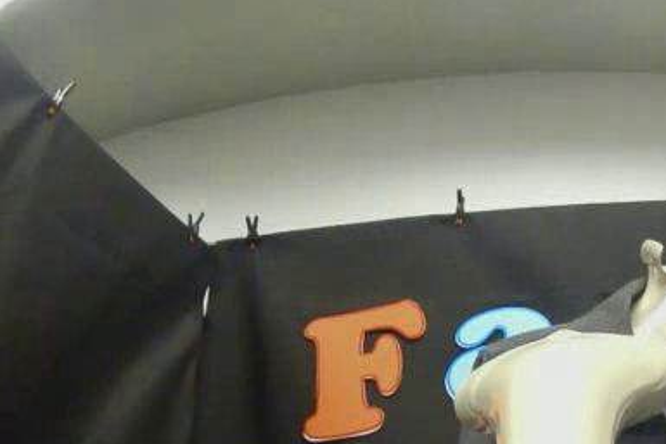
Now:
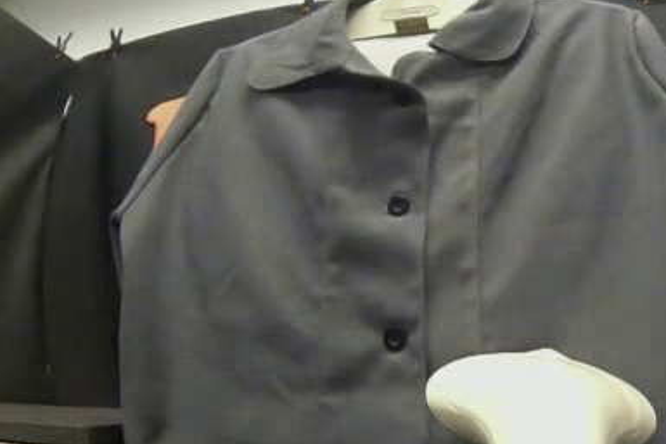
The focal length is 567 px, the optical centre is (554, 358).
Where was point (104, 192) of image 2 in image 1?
[260, 403]
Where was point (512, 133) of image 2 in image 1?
out of view
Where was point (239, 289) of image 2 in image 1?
out of view
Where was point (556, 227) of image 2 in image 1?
out of view
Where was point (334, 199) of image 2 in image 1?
out of view
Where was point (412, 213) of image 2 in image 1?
out of view
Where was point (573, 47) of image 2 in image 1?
out of view
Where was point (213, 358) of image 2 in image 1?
out of view
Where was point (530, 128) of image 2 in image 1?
out of view
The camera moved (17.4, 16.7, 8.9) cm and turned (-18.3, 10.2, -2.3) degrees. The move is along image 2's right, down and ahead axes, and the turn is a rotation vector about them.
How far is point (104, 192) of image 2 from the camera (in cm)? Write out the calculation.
Match in image 1: (260, 403)
Lens distortion: too large to triangulate
Estimated depth ≈ 97.2 cm
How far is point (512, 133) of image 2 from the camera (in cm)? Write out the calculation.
Match in image 1: out of view, so can't triangulate
Estimated depth ≈ 37.6 cm
